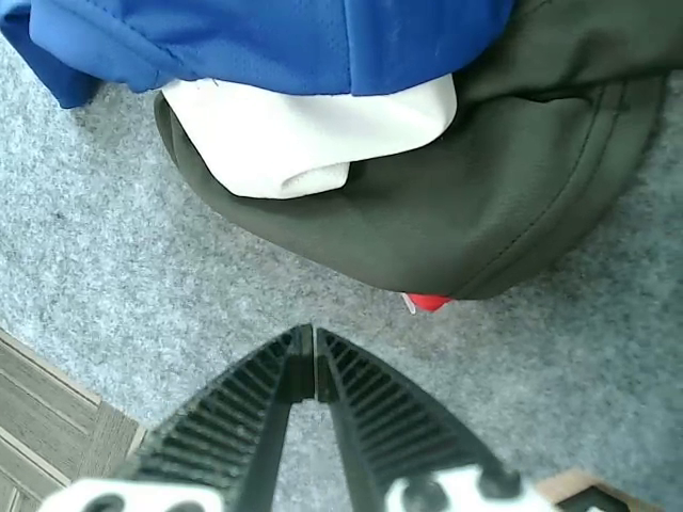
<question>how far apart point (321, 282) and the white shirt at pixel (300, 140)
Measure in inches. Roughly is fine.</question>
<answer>3 inches</answer>
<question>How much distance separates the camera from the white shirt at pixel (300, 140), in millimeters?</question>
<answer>152 millimeters</answer>
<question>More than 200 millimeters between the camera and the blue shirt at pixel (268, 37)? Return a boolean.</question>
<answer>false</answer>
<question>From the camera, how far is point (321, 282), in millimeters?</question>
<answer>214 millimeters</answer>
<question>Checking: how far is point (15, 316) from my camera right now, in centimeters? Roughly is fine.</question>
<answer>27 centimeters</answer>
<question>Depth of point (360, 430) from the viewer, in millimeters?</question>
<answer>89 millimeters</answer>
